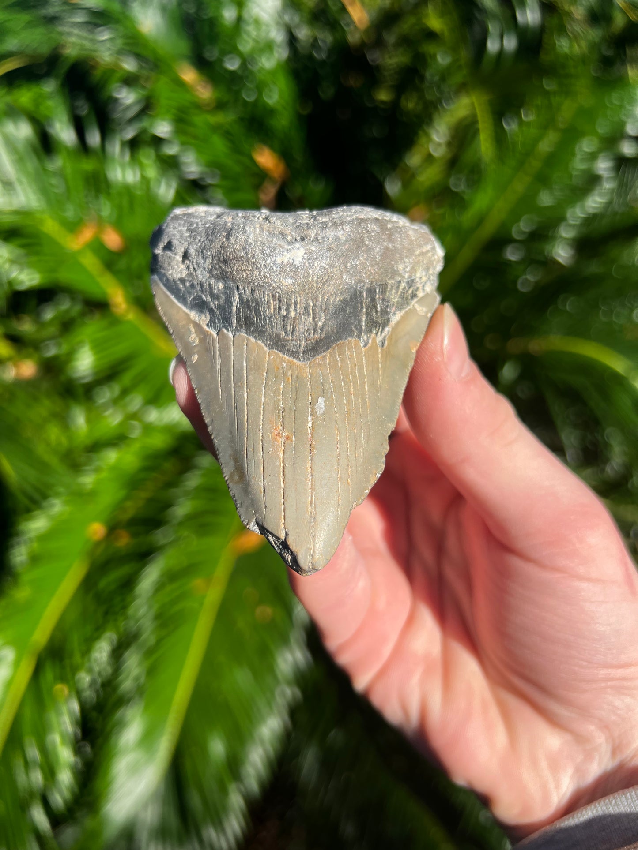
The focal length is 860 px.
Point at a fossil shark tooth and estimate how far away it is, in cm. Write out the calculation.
Location: (297, 352)
Opposite edges: (287, 214), (312, 571)
Size in pixels = sqrt((312 - 287)^2 + (571 - 214)^2) = 358 px
Physical size: about 8.4 cm
Depth = focal length * physical size / size in pixels = 860 * 8.4 / 358 = 20.2 cm
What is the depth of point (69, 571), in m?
0.29
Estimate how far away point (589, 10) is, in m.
0.28
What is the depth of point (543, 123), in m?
0.29
